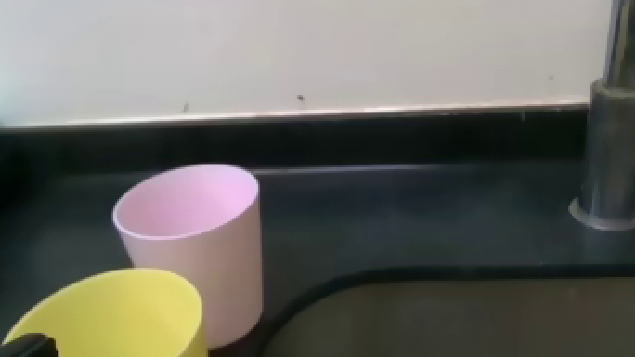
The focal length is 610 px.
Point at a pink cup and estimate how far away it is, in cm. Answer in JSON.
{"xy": [191, 246], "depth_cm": 28.3}
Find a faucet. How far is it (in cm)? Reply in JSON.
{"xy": [633, 13], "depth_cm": 34.2}
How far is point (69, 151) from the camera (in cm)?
50.9
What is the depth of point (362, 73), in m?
0.473
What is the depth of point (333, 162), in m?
0.493
